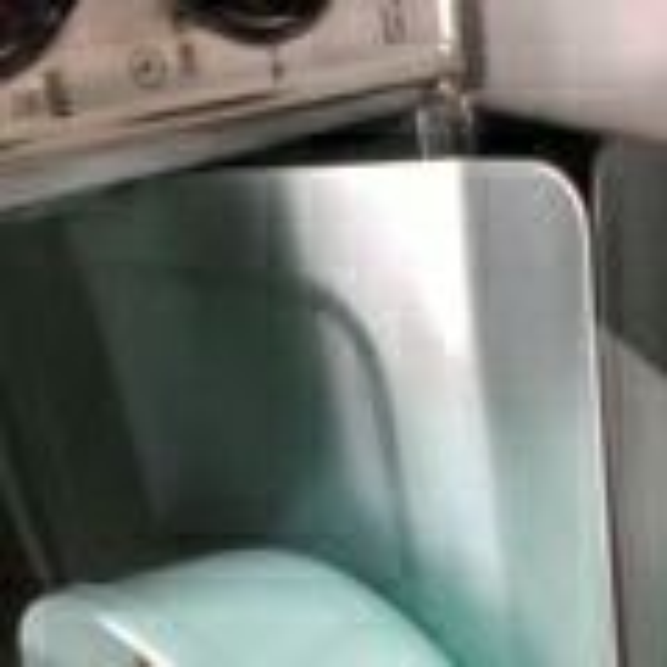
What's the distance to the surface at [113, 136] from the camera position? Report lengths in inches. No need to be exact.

approximately 6 inches

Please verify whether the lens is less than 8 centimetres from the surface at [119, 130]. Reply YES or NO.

NO

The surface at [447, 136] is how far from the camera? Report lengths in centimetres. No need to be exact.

approximately 20 centimetres

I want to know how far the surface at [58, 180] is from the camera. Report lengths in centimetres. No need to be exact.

approximately 15 centimetres

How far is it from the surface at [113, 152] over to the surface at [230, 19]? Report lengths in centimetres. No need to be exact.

approximately 3 centimetres

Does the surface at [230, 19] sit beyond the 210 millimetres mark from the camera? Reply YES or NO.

NO

